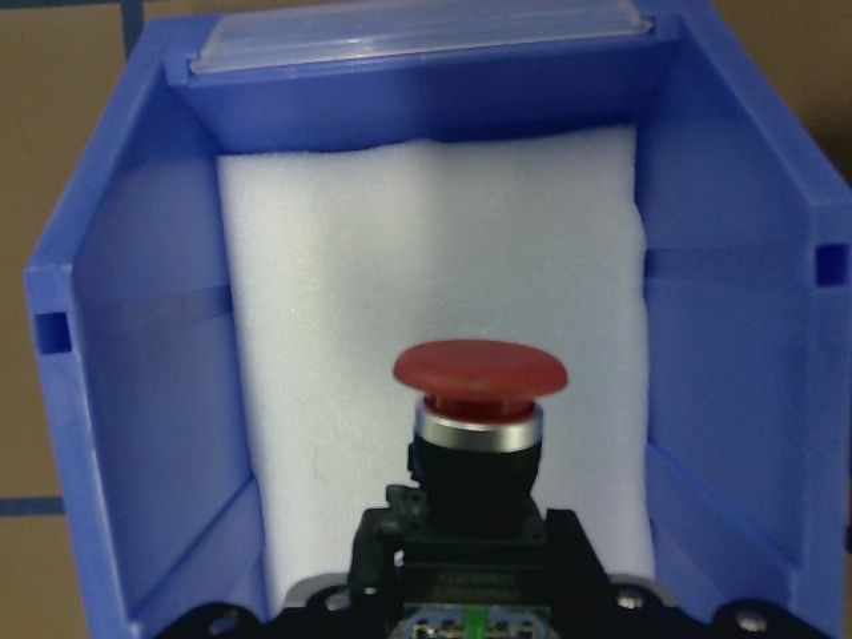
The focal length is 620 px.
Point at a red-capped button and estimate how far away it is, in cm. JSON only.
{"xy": [477, 380], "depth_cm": 12.4}
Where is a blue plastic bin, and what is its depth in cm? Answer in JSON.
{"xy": [747, 212], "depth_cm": 17.4}
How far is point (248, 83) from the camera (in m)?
0.214
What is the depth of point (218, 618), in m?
0.103
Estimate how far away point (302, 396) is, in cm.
26.1
